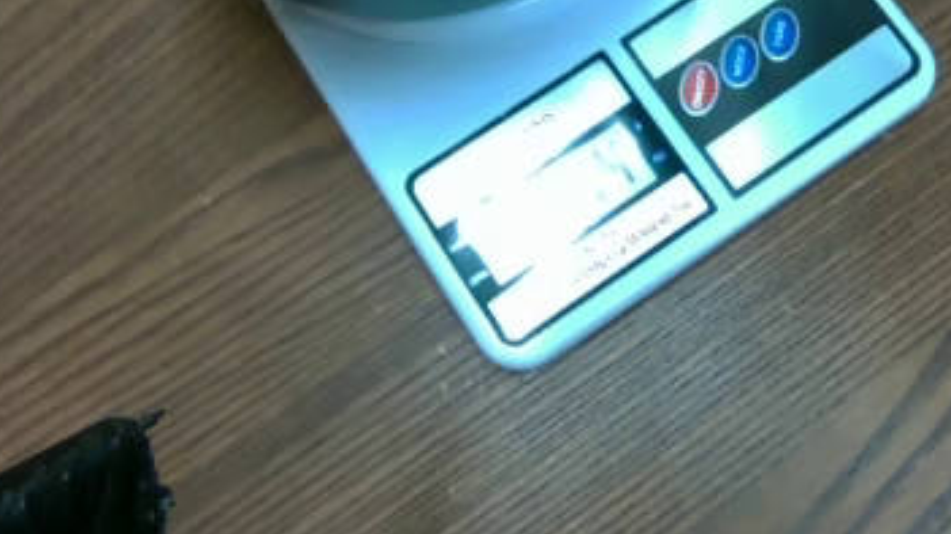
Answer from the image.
**In this image, is the rectangular display at (562, 193) less than 82mm from the tips of the fingers?**
No.

**What is the depth gap between the gripper fingertips and the scale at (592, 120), along the approach direction only?**
158mm.

